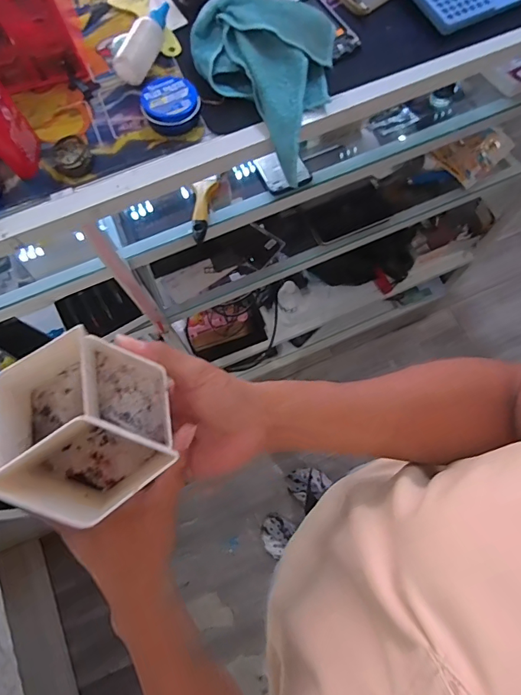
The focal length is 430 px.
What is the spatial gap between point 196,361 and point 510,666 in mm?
251

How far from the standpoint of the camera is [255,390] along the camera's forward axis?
1.162ft

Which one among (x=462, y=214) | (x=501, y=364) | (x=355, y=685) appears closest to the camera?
(x=355, y=685)

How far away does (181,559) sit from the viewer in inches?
51.10

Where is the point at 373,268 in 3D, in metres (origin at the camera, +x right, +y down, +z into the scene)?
(0.307, -0.216, 1.164)

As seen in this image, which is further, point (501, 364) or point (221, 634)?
point (221, 634)

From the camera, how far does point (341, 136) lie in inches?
40.94

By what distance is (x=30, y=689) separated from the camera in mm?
1068

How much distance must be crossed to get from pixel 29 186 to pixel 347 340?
3.913 ft

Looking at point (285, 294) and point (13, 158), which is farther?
point (285, 294)

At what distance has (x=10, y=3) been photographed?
0.454m

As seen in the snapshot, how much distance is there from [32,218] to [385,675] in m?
0.504

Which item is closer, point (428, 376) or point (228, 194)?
point (428, 376)

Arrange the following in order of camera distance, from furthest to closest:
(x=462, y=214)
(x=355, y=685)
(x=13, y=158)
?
(x=462, y=214) > (x=13, y=158) > (x=355, y=685)

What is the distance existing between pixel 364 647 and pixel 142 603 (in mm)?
176

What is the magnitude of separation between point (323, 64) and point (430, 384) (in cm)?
37.9

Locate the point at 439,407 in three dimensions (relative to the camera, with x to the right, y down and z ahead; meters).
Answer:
(0.160, 0.054, 0.382)

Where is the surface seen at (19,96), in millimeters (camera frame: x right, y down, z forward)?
(-277, -289, 492)

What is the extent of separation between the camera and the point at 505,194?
42.82 inches

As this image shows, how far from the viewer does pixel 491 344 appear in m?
1.503

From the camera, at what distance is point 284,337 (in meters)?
1.252

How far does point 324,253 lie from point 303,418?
0.800 meters

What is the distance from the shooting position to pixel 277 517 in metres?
1.335
